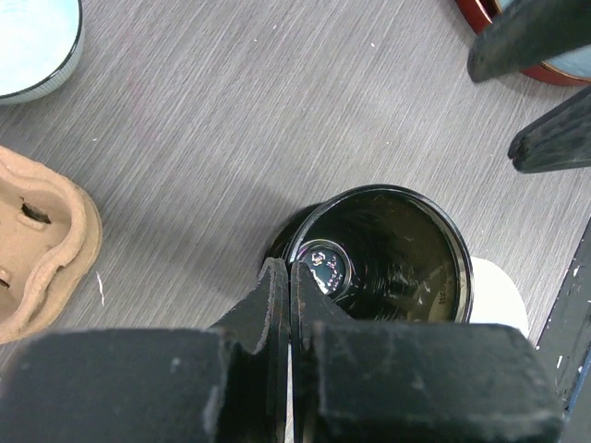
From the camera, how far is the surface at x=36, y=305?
19.1cm

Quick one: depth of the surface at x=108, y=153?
27.5cm

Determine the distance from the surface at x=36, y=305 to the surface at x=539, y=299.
41.8cm

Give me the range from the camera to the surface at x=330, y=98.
31.8cm

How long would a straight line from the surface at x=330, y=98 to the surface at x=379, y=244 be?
16.2cm

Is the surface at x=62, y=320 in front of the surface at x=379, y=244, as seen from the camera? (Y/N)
N

